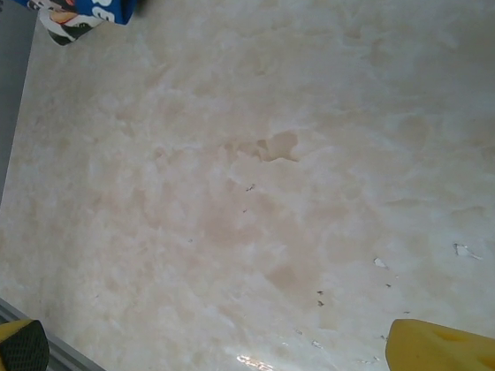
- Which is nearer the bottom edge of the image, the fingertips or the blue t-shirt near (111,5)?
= The fingertips.
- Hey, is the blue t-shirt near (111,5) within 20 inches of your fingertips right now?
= Yes.
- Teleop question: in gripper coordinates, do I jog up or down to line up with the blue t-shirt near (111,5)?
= Up.
